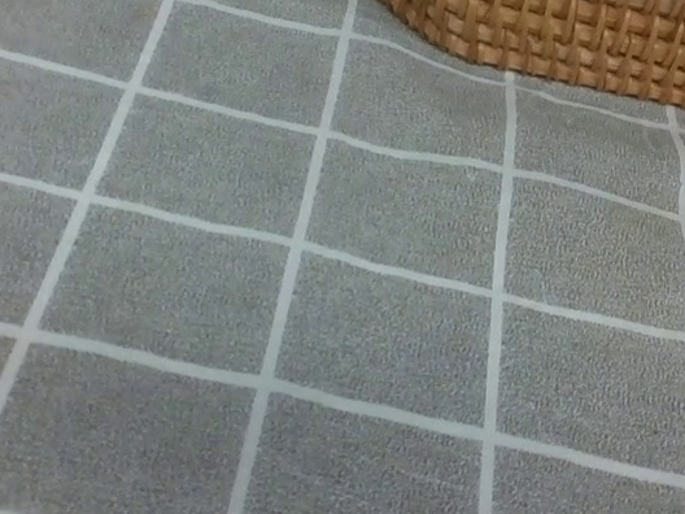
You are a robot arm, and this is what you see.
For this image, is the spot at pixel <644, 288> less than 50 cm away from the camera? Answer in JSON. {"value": true}
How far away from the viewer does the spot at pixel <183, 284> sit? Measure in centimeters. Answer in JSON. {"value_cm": 25.2}
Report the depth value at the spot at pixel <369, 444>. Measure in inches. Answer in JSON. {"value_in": 9.3}
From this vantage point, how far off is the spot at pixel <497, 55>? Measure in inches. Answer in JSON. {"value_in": 12.6}
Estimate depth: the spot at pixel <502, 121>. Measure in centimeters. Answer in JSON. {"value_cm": 31.1}
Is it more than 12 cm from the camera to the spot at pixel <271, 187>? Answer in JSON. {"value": true}
